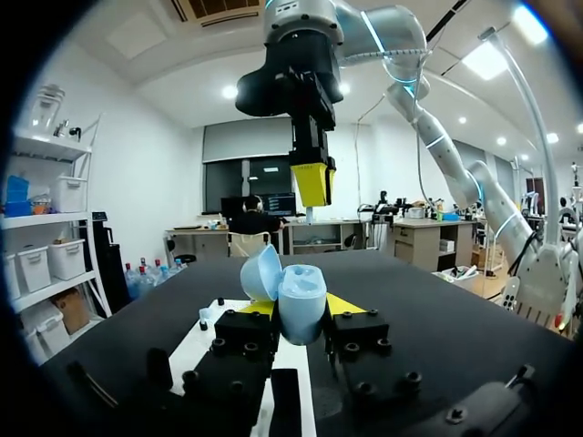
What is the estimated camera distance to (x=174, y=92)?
1613 mm

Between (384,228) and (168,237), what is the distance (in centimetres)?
296.7

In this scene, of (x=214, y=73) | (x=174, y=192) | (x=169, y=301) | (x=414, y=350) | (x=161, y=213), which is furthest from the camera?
(x=174, y=192)

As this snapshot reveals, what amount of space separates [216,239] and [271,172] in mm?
1402

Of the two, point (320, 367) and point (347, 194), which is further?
point (347, 194)

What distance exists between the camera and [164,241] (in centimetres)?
215.2

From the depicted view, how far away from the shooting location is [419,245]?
1563 mm

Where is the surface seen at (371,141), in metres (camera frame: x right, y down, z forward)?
(1.209, -1.382, 2.924)

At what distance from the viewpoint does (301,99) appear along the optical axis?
0.443ft

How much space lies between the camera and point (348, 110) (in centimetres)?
260.3

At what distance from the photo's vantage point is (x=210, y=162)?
2.97 metres

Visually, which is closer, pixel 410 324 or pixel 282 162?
pixel 410 324

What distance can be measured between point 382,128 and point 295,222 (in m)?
2.12

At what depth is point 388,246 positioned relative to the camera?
207.5 centimetres

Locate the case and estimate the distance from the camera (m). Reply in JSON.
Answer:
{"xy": [299, 300], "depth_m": 0.086}

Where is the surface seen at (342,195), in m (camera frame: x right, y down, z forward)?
(0.661, -0.421, 2.925)

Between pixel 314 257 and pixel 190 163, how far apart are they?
3.19 metres

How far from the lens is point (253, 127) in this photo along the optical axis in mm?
2910
